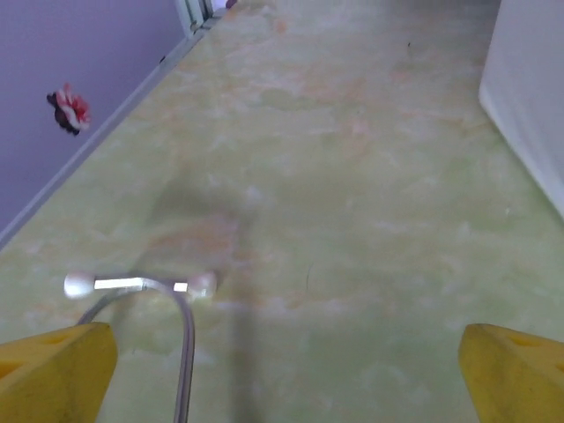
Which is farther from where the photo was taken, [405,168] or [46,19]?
[46,19]

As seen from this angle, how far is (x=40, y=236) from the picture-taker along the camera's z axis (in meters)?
0.202

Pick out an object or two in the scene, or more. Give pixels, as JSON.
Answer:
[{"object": "grey cable", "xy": [186, 353]}]

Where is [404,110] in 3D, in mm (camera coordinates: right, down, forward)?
(85, -70, 241)

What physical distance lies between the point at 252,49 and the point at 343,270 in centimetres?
24.9

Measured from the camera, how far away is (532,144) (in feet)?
0.591

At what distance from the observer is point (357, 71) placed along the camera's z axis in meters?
0.281

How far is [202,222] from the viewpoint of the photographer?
19.5cm

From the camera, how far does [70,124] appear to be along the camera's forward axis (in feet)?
1.035

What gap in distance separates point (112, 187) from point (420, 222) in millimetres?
188

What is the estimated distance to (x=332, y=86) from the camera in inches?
10.64

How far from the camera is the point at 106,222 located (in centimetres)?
20.3

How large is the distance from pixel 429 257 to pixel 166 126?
0.667 feet

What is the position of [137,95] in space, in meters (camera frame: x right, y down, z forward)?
(-0.133, -0.107, 0.317)

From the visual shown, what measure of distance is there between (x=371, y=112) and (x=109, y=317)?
205mm

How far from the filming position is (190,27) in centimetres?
44.3

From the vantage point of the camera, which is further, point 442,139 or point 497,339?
point 442,139
